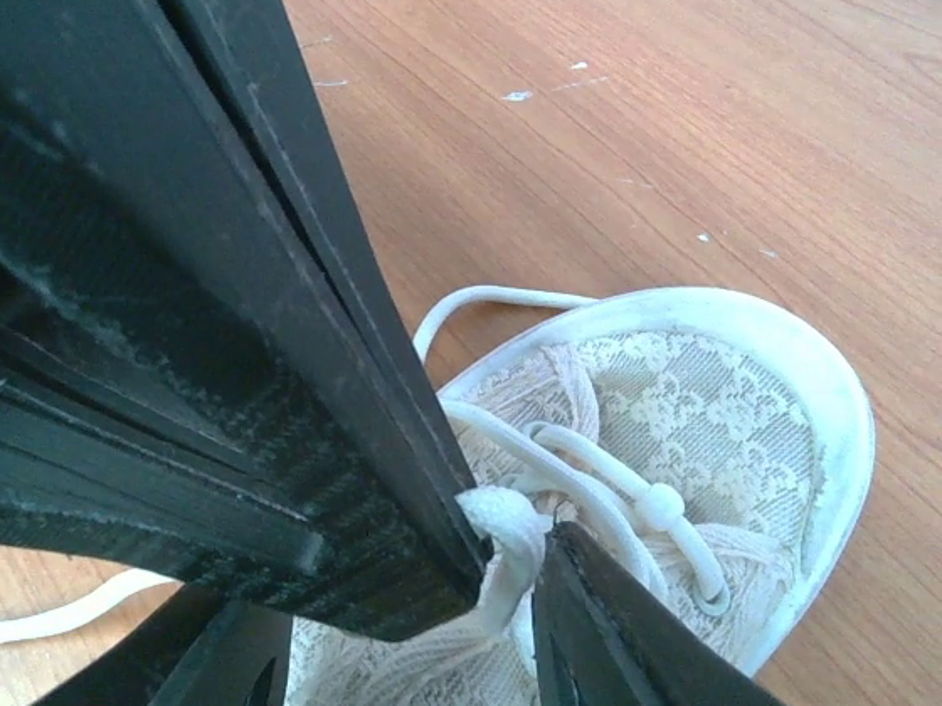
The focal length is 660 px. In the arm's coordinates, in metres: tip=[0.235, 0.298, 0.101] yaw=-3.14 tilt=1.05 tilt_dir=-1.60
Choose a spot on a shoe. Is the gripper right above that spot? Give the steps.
Shoe: pixel (693, 424)
Going straight down, the gripper lands at: (411, 560)
Gap right in the image ≈ 0.070 m
Gap up in the image ≈ 0.046 m
Image right, in the arm's axes = (cos(yaw), sin(yaw)) = (cos(-3.14), sin(-3.14)) = (-1.000, -0.002)
Image up, in the arm's axes = (-sin(yaw), cos(yaw)) = (0.002, -1.000)
Move = gap right × image right + gap up × image up = 0.070 × (-1.000, -0.002) + 0.046 × (0.002, -1.000) = (-0.070, -0.046) m
Goal = tip + move = (0.235, 0.298) + (-0.070, -0.046) = (0.165, 0.252) m
Distance to move = √((-0.070)² + (-0.046)²) = 0.084 m
Lined up (within 0.02 m)? 0.084 ≥ 0.02, so no
